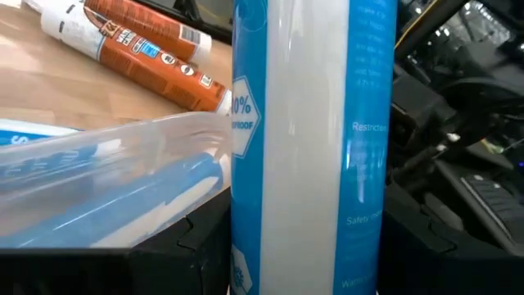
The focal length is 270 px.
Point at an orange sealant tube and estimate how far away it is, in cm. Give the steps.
Location: (123, 50)
Edges: (128, 76), (148, 40)
Apparent span = sqrt((148 - 128)**2 + (76 - 40)**2) = 41 px
Real span ~ 4.7 cm
Depth = focal length * real span / apparent span = 270 * 4.7 / 41 = 31.0 cm
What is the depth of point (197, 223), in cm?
6.9
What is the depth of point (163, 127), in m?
0.295
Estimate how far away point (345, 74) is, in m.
0.066
